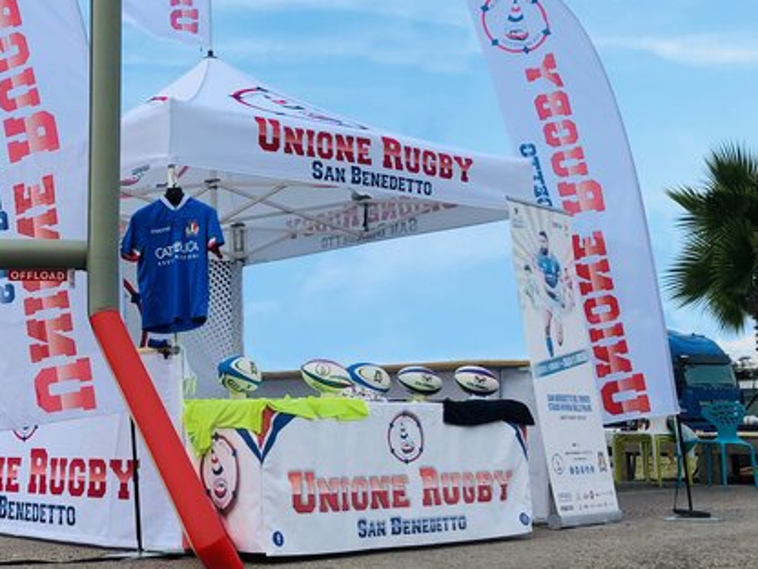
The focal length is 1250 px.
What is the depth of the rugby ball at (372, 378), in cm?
836.7
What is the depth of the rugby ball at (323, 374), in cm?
832.0
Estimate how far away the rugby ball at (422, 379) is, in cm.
867.2
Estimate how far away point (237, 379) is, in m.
8.305
